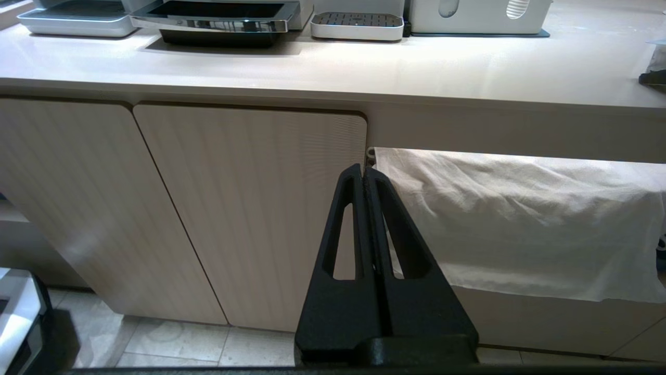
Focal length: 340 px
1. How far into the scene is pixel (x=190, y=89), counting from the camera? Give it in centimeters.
The camera's distance to pixel (x=190, y=89) comes out to 55.2 centimetres.
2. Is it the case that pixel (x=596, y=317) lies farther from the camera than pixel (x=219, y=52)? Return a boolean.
True
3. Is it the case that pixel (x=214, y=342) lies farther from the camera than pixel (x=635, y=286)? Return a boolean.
True
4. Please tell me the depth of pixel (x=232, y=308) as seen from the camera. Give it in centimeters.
Pixel (x=232, y=308) sits 107.0 centimetres from the camera.
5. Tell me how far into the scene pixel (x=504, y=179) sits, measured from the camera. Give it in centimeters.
Pixel (x=504, y=179) sits 85.5 centimetres from the camera.
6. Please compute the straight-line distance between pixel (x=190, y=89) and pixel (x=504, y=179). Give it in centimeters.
The actual distance between pixel (x=190, y=89) and pixel (x=504, y=179) is close to 74.3 centimetres.
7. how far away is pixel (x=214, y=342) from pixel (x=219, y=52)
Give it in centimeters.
The actual distance between pixel (x=219, y=52) and pixel (x=214, y=342) is close to 95.4 centimetres.
